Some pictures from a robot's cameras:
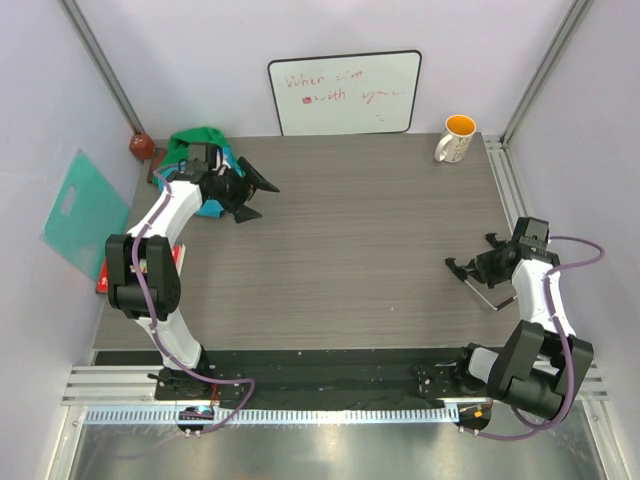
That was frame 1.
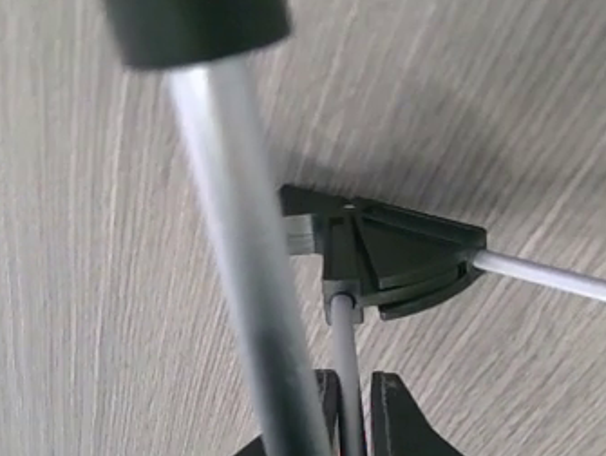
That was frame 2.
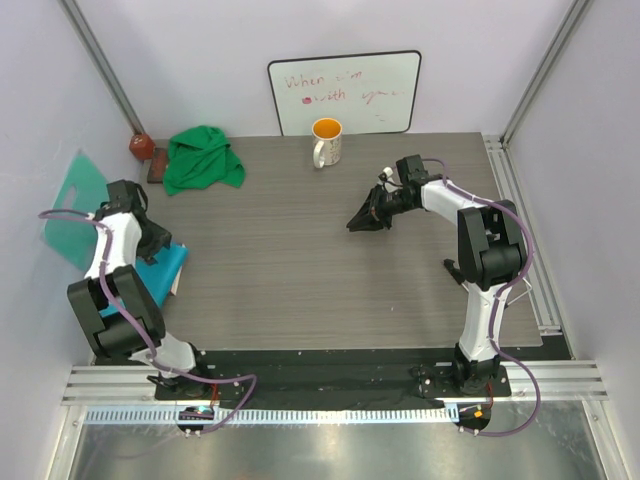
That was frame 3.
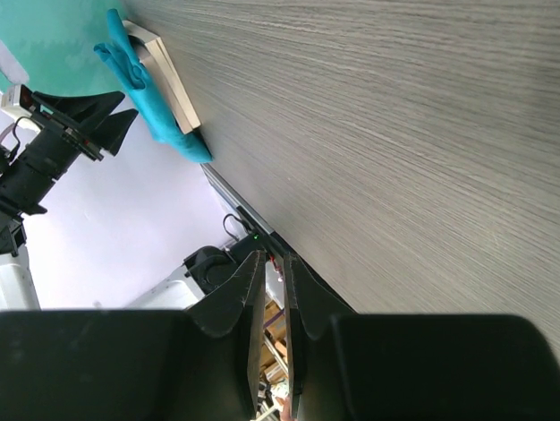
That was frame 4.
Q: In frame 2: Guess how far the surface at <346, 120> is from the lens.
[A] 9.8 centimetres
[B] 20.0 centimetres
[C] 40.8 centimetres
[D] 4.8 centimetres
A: B
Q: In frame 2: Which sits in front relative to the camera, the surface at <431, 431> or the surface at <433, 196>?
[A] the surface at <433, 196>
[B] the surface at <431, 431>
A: B
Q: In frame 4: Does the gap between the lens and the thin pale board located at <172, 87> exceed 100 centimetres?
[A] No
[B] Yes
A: A
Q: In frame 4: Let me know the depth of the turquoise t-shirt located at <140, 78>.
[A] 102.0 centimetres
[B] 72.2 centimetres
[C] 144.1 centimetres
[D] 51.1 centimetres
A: D
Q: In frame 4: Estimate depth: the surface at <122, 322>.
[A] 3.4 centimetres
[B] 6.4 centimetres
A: A
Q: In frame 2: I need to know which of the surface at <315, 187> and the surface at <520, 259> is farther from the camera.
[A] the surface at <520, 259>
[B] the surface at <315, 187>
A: B
